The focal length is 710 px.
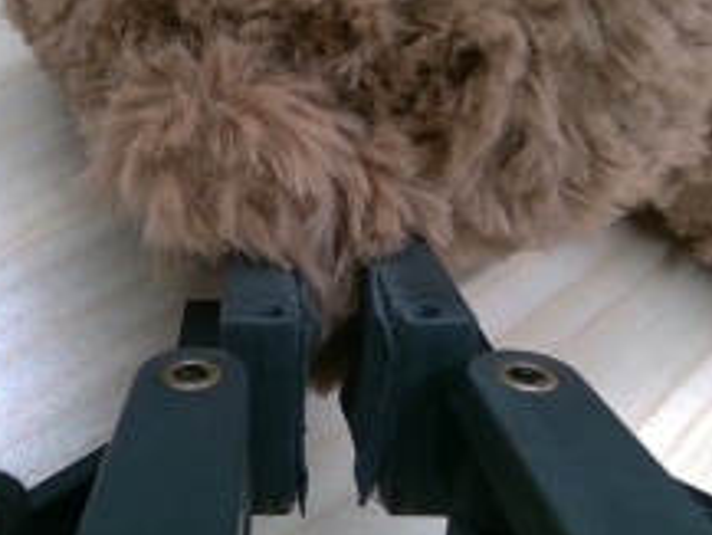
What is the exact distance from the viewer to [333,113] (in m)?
0.086

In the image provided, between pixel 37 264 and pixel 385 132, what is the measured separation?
7.3 centimetres

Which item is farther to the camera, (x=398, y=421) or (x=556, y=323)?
(x=556, y=323)

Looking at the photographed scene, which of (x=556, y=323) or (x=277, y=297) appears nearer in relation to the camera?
(x=277, y=297)

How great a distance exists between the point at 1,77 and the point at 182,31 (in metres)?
0.087

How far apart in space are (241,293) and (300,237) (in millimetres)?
11

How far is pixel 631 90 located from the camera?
0.094 m

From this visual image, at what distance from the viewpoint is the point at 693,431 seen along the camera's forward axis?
154mm

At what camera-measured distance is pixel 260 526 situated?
113 millimetres

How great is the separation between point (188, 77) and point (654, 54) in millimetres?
58

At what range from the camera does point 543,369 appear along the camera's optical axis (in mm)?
76

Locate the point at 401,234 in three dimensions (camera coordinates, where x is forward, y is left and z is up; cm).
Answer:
(9.1, -0.5, 0.4)

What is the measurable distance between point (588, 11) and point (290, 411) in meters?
0.059

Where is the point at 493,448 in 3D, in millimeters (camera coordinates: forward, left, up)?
(66, -12, -16)

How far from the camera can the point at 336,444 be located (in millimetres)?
113

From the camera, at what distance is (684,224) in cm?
17.9

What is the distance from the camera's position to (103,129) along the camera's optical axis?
8.4cm

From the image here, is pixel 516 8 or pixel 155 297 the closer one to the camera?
pixel 516 8

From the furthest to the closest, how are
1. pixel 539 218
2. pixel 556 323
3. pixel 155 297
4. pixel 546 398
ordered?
pixel 556 323
pixel 155 297
pixel 539 218
pixel 546 398

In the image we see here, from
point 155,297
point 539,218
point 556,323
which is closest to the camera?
point 539,218

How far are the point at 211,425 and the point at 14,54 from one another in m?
0.125

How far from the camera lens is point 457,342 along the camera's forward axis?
0.078 meters

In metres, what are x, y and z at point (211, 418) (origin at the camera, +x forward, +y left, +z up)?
(0.065, 0.013, -0.014)
